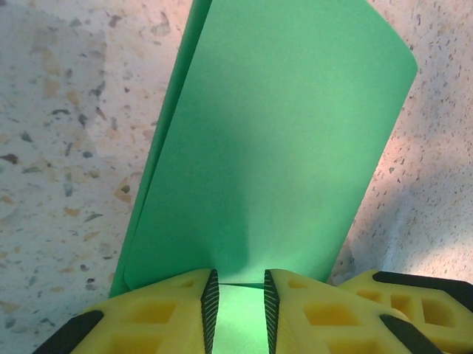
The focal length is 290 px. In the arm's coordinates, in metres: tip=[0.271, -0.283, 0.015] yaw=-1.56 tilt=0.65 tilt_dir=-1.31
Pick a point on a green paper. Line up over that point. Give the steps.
Green paper: at (296, 86)
Where the gripper would land: (230, 273)
Offset right in the image ≈ 0.025 m
Offset up in the image ≈ 0.060 m
Image right, in the arm's axes = (cos(yaw), sin(yaw)) = (cos(-1.56), sin(-1.56)) = (0.011, -1.000)
Image up, in the arm's axes = (-sin(yaw), cos(yaw)) = (1.000, 0.011)
Move = offset right * image right + offset up * image up = 0.025 * (0.011, -1.000) + 0.060 * (1.000, 0.011) = (0.060, -0.024) m
New position = tip + move = (0.271, -0.283) + (0.060, -0.024) = (0.331, -0.307) m
Length of the move = sqrt(0.060^2 + (-0.024)^2) = 0.065 m
Already lined up (within 0.02 m)? 0.065 >= 0.02, so no
